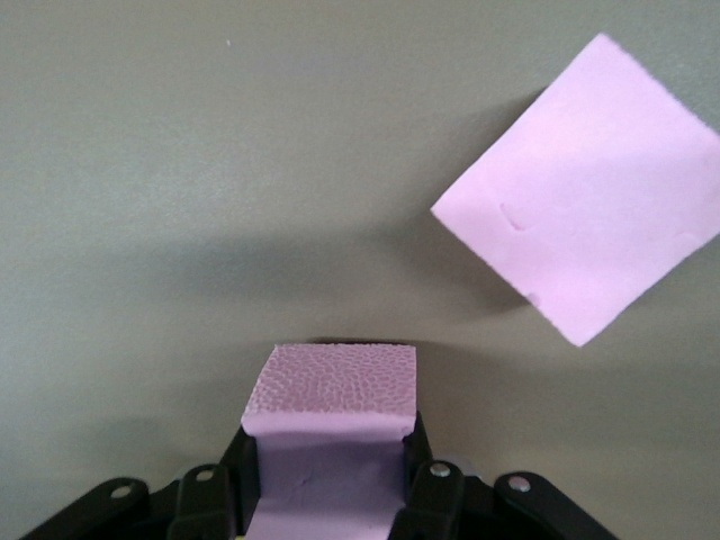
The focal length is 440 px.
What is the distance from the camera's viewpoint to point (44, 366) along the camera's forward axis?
23.7cm

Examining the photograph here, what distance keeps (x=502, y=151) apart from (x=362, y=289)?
94 mm

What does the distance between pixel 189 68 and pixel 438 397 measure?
0.602ft

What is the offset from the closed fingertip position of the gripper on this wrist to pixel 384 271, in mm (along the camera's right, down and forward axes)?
(20, -60, 26)

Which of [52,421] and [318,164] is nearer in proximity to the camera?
[318,164]

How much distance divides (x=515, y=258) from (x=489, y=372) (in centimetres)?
8.3

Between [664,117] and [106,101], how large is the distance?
0.220m

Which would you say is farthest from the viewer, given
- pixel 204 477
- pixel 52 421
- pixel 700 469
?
pixel 52 421

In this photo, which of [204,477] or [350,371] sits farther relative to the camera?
[350,371]

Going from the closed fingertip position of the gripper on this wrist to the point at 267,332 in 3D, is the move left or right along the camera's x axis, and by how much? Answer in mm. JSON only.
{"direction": "left", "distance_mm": 34}

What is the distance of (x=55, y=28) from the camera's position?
0.199 meters

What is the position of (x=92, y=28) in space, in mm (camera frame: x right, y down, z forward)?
(-122, -110, 196)

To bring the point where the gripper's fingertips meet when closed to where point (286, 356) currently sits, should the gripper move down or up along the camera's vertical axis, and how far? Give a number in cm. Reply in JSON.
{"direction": "up", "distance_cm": 2.6}

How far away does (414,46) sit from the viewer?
17.1 cm

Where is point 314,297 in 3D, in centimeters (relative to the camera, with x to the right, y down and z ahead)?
(-2.2, 1.2, 19.8)

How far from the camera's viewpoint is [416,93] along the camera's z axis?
17.4 centimetres

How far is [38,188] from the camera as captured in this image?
0.217m

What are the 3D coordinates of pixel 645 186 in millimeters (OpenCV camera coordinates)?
(73, -22, 112)

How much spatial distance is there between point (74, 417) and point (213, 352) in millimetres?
99

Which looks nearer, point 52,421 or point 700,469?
point 700,469

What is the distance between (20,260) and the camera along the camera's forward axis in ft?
0.744

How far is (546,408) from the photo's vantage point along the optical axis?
0.187m

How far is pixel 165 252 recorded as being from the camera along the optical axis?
21.0cm

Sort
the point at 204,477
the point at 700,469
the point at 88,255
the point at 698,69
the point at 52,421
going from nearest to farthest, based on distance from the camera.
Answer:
the point at 204,477 → the point at 698,69 → the point at 700,469 → the point at 88,255 → the point at 52,421

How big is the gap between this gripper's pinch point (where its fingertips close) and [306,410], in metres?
0.033

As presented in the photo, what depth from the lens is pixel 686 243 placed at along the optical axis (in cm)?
11.2

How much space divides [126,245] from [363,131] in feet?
0.425
